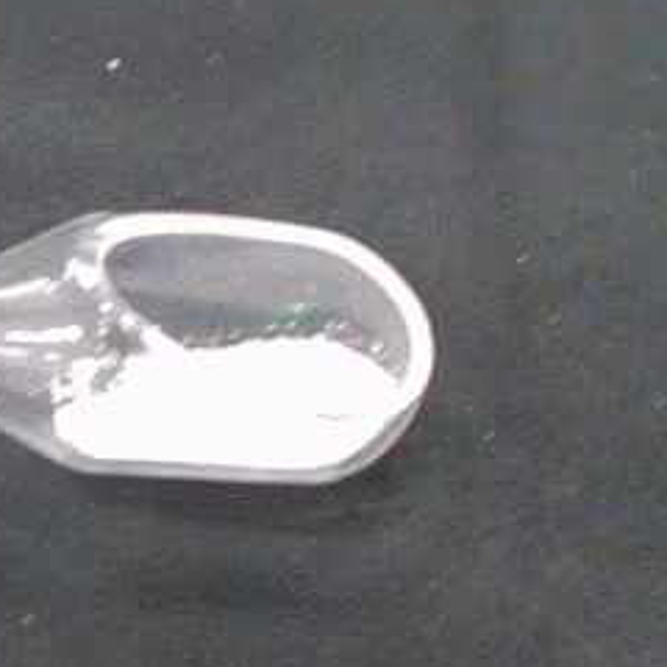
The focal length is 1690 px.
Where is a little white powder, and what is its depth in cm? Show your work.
Pixel: (223, 415)
Edges: (62, 404), (396, 404)
Size in the image = 396 - 62 = 334 px
Real size ~ 4.5 cm
Distance = focal length * real size / size in the image = 1690 * 4.5 / 334 = 22.8 cm
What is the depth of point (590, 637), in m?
0.22
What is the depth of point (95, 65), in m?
0.29
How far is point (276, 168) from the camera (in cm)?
26.9
